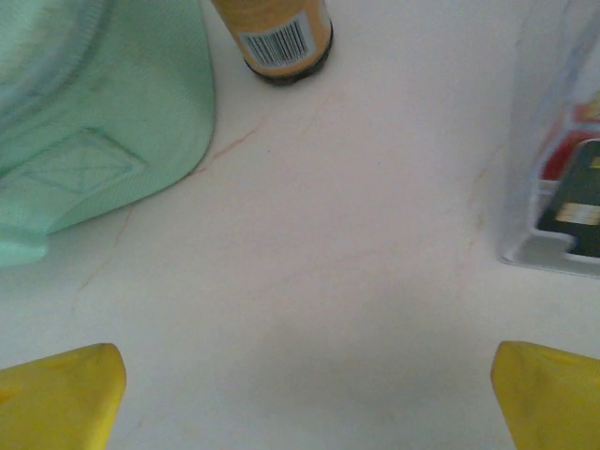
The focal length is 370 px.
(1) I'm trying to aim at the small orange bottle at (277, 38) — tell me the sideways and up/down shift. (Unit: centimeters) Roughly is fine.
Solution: left: 1 cm, then up: 8 cm
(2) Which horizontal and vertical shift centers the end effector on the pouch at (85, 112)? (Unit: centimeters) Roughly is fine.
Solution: left: 8 cm, then up: 5 cm
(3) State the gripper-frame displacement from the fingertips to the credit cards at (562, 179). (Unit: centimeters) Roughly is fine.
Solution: right: 8 cm, then up: 4 cm, then forward: 3 cm
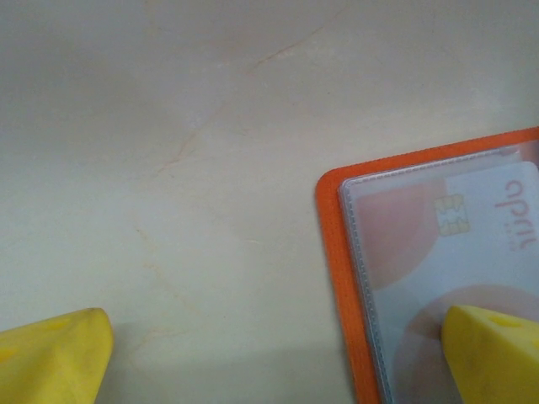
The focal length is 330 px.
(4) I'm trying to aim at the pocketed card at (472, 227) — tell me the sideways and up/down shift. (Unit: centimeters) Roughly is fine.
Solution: right: 6 cm, then up: 2 cm
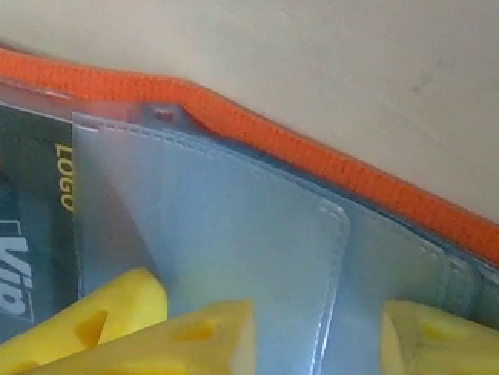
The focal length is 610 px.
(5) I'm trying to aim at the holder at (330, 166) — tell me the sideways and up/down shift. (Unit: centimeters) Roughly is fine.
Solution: right: 0 cm, then up: 2 cm
